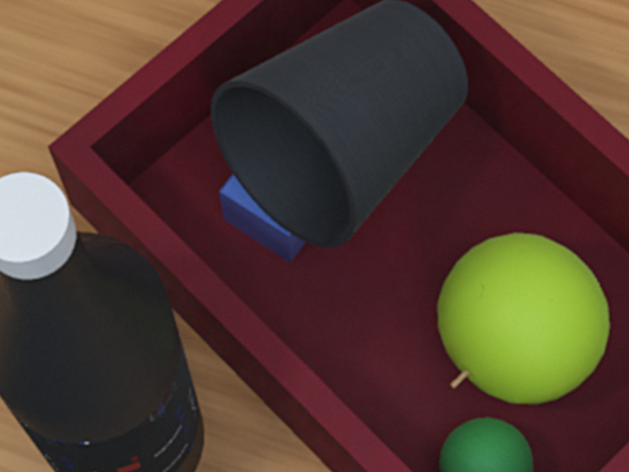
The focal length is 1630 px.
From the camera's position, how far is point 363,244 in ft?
2.713

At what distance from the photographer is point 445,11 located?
792 mm

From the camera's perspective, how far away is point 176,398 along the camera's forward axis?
67.1 centimetres

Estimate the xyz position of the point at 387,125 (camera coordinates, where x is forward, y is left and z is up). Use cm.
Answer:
(72.9, -3.3, 4.9)

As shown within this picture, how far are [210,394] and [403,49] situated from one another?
7.75 inches

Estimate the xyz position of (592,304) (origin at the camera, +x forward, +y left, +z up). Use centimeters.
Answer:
(74.3, -12.7, -3.1)

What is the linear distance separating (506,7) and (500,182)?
103 millimetres

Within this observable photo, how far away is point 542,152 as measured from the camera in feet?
2.692

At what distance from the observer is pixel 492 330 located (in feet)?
2.409

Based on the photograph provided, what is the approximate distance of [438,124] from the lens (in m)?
0.762

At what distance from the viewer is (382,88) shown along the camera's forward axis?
0.730m

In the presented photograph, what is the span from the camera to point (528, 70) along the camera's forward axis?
78.1cm
